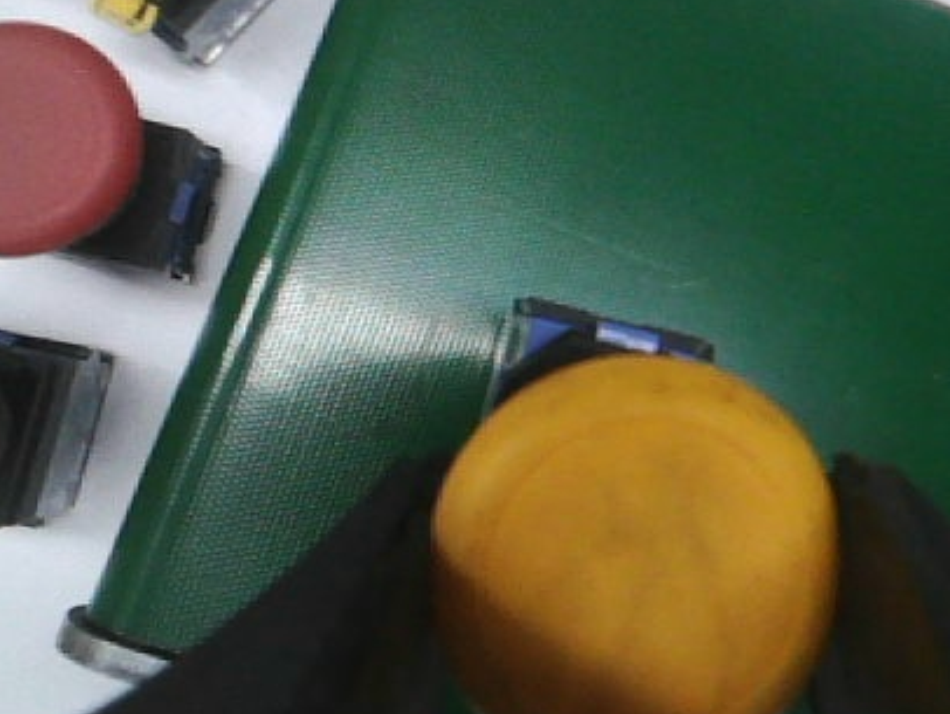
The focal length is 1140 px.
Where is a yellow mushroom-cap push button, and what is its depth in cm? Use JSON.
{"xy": [637, 525], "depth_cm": 10.6}
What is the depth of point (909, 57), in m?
0.216
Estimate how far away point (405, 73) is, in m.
0.200
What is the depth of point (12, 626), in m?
0.243
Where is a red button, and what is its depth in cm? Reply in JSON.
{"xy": [12, 122], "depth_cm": 18.3}
